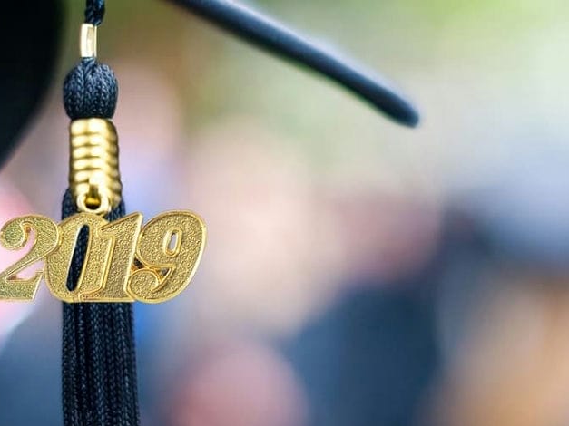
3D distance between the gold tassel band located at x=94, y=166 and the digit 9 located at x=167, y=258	1.9 cm
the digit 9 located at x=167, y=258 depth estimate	11.3 cm
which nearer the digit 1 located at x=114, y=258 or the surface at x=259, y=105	The digit 1 located at x=114, y=258
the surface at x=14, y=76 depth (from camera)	15.2 cm
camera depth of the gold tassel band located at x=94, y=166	11.7 cm
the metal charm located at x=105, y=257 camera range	11.3 cm
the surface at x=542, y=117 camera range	15.0 cm
